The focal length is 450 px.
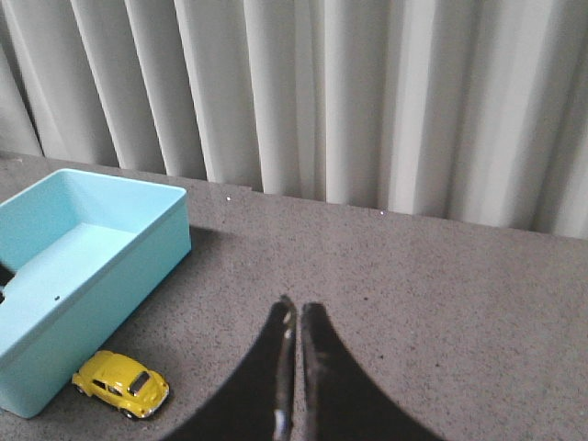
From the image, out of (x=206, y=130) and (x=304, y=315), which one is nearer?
(x=304, y=315)

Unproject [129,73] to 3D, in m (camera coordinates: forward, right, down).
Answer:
(0.823, -0.307, -0.250)

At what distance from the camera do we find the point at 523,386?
0.464 m

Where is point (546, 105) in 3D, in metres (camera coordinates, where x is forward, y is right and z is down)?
(0.591, 0.323, -0.137)

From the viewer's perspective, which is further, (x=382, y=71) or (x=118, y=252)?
(x=382, y=71)

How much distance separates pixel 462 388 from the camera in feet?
1.530

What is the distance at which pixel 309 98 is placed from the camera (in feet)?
2.373

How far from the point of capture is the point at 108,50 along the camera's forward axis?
2.600ft

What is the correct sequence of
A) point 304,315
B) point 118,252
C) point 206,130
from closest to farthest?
point 304,315 < point 118,252 < point 206,130

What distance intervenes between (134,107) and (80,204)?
0.746 feet

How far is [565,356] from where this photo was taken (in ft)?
1.612

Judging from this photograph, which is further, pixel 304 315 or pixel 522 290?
pixel 522 290

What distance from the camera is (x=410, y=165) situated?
2.291 feet

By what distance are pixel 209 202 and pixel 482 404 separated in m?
0.526

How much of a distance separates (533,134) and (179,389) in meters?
0.550

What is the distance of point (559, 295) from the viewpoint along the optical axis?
56.5cm

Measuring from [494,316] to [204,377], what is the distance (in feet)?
1.137

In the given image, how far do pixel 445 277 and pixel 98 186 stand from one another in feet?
1.718

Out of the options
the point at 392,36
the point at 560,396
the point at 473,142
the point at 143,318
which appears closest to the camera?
the point at 560,396

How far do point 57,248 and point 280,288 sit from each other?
1.197ft

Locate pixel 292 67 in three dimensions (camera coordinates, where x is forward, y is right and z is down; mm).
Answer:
(703, -8, -223)

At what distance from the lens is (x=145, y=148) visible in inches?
35.70

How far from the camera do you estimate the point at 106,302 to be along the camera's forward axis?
0.525 metres
